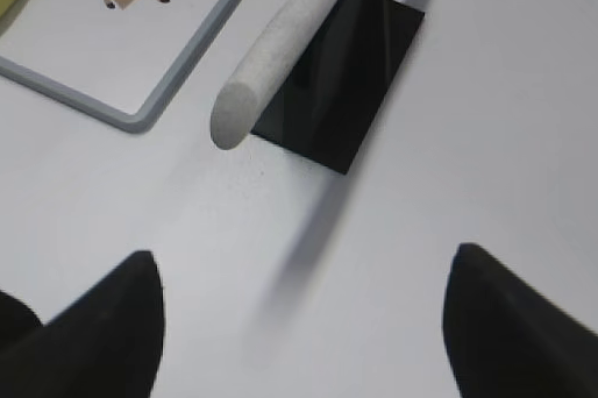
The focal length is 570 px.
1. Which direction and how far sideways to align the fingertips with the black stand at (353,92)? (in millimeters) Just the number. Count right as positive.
+37
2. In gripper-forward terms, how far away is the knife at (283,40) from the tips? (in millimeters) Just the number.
144
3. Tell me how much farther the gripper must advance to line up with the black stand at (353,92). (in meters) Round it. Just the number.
0.29
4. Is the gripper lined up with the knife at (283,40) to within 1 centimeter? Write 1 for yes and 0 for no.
0
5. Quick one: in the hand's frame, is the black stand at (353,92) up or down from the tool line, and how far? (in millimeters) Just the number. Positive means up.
-40
